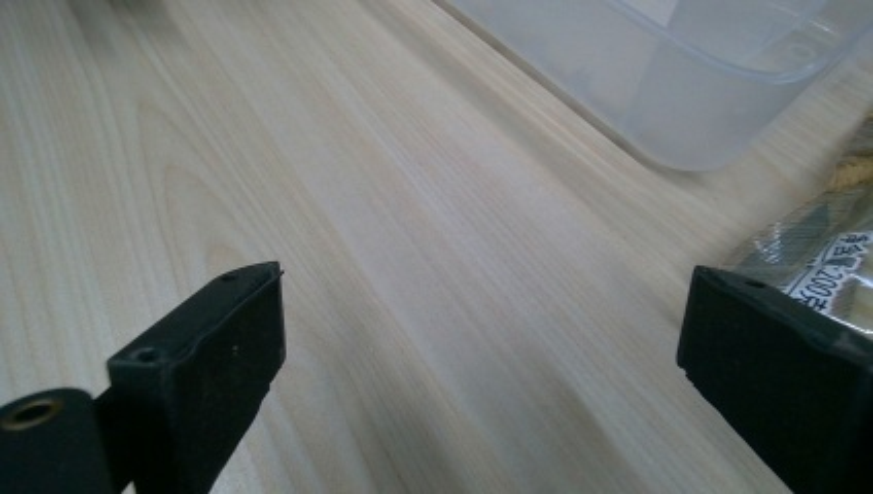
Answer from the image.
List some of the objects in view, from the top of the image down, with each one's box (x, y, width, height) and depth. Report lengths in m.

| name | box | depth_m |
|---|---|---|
| clear plastic container | [436, 0, 437, 171] | 0.130 |
| clear plastic snack bag | [721, 113, 152, 225] | 0.133 |

